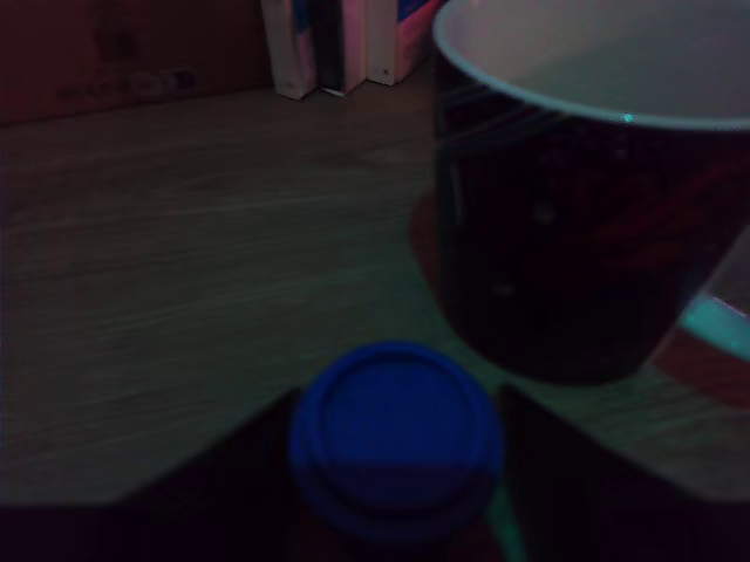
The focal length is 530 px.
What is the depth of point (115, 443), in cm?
13.2
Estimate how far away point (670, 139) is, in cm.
8.4
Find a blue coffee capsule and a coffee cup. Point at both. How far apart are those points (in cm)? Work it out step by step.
Blue coffee capsule: at (397, 429), depth ~ 9.0 cm
Coffee cup: at (574, 234), depth ~ 10.3 cm
Difference across the image ~ 4.9 cm
Depth difference = 10.3 - 9.0 = 1.3 cm
Total distance = sqrt(difference across the image**2 + depth difference**2) = sqrt(4.9**2 + 1.3**2) = 5.1 cm
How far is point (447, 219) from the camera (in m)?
0.129
